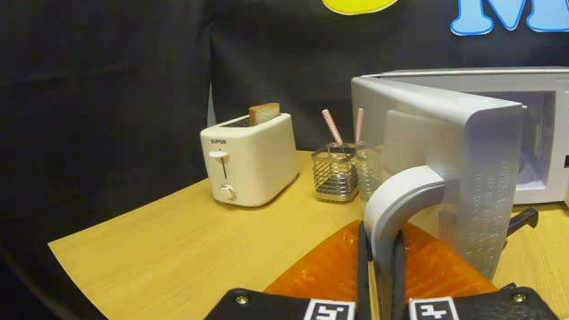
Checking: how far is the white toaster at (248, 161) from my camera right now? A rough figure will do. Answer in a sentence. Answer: It's 49 cm away.
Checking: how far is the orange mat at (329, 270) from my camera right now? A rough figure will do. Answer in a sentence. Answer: It's 10 cm away.
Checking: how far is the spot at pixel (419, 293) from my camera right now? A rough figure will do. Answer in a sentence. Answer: It's 8 cm away.
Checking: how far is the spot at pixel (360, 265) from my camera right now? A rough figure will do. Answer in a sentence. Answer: It's 11 cm away.
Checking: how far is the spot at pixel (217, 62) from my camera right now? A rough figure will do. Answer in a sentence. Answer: It's 98 cm away.
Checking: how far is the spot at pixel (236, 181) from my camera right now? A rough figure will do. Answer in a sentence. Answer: It's 51 cm away.
